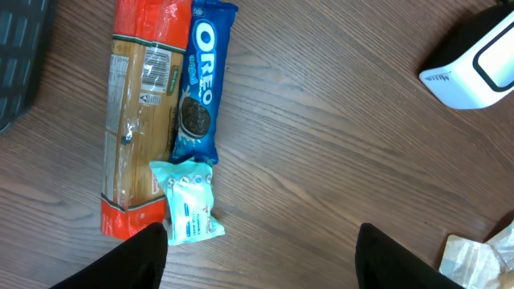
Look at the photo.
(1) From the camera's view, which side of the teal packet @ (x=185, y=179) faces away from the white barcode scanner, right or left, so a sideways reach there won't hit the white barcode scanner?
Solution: left
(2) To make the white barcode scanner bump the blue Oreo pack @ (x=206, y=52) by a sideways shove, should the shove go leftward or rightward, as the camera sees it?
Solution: leftward
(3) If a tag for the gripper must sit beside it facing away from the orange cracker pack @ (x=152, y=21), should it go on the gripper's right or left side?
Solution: right
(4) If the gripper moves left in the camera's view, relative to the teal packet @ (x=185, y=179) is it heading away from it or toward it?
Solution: toward it
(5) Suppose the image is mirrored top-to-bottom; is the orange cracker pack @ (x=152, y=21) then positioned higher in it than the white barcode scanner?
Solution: no
